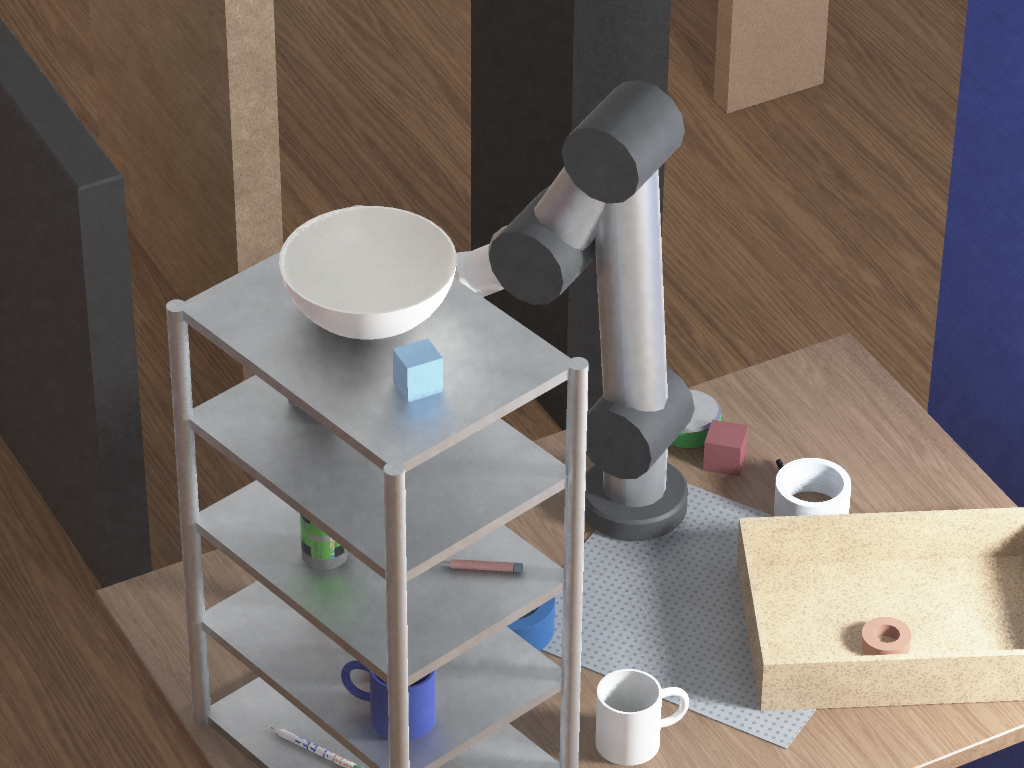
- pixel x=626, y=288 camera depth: 4.54 meters
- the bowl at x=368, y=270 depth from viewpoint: 4.14 meters
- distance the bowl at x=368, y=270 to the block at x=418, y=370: 0.21 meters
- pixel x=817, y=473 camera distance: 4.80 meters
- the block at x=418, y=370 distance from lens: 3.96 meters
